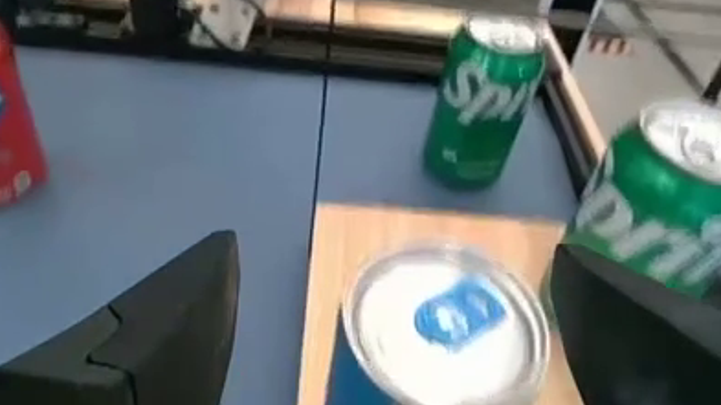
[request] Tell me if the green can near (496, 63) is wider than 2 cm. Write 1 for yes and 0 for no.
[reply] 1
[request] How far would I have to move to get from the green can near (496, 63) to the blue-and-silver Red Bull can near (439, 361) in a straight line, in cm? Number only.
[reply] 27.3
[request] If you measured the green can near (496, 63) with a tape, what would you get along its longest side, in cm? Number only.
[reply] 12.3
